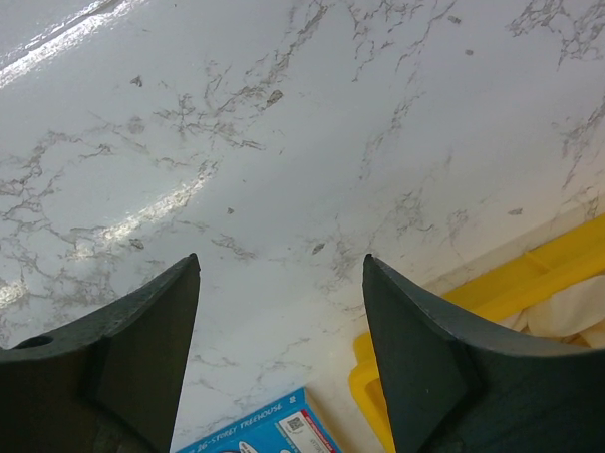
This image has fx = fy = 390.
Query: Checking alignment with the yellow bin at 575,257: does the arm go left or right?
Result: Right
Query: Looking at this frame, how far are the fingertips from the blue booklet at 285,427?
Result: 11 inches
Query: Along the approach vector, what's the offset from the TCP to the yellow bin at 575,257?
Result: 4 inches
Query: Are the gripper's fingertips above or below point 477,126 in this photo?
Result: Below
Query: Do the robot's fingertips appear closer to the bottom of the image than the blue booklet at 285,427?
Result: No
